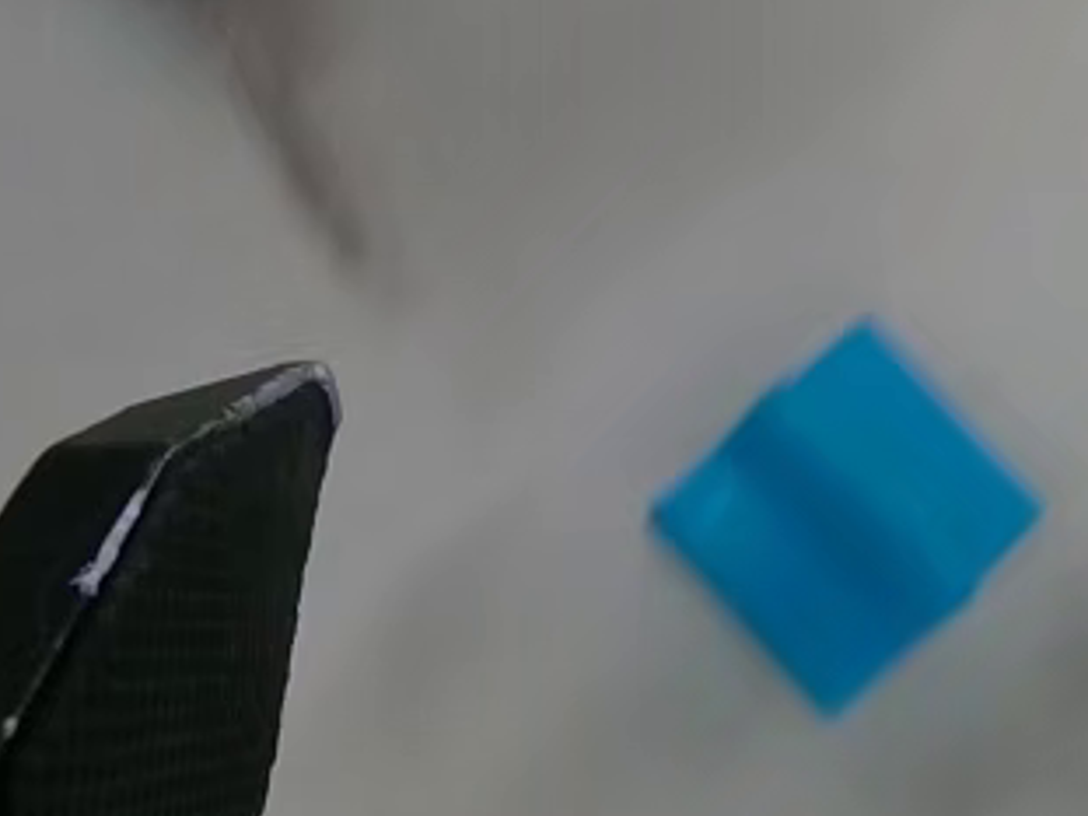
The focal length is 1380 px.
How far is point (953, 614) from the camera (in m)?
0.145
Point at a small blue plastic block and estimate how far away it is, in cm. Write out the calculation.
Pixel: (851, 516)
Edge pixels: (738, 616), (956, 413)
Span in the image = sqrt((956 - 738)**2 + (616 - 413)**2) = 298 px
Physical span ~ 3.3 cm
Depth = focal length * physical span / span in the image = 1380 * 3.3 / 298 = 15.3 cm
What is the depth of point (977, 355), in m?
0.166
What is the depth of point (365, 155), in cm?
17.1
